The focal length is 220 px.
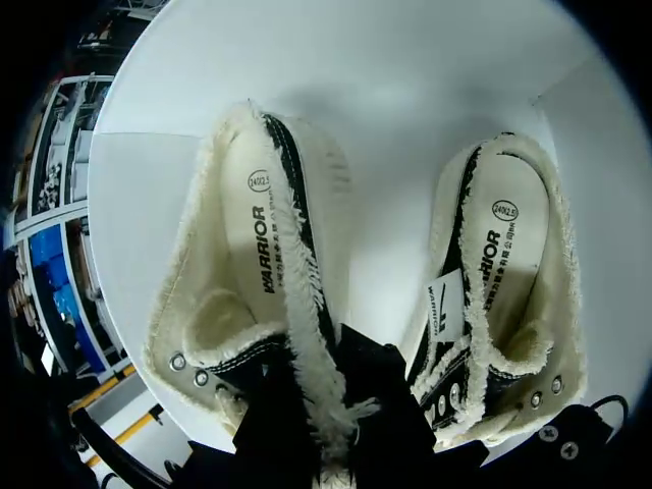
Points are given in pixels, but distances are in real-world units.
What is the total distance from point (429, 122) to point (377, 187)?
61 mm

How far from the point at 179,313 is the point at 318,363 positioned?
71mm

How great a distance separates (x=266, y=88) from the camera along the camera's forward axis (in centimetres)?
10.4

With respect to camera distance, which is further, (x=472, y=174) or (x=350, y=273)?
(x=350, y=273)

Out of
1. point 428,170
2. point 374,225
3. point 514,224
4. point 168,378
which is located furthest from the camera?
point 374,225

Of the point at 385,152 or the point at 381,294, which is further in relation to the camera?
the point at 381,294

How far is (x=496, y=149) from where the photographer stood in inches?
3.30

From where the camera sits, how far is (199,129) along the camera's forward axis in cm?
12.6

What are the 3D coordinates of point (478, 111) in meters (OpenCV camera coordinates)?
(0.101, -0.096, 0.099)

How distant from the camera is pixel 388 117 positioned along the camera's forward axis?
12.4 cm

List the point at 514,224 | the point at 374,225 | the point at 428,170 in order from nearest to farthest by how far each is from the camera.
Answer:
the point at 514,224 < the point at 428,170 < the point at 374,225

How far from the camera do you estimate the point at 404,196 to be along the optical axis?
0.441ft

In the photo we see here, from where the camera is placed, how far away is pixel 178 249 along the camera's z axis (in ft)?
0.28

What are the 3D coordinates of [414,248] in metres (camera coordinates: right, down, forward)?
(0.056, -0.002, 0.140)

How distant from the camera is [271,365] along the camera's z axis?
7.2 centimetres

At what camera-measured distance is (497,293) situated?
0.341 feet

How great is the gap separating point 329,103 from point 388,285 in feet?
0.46

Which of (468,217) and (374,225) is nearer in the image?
(468,217)

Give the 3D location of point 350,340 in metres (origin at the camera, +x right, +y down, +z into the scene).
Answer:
(0.007, 0.036, 0.081)

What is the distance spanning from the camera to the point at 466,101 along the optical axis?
0.10 m

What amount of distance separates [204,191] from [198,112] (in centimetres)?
7.5

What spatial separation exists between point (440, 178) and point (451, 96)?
0.07 m

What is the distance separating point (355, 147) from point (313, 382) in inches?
5.50
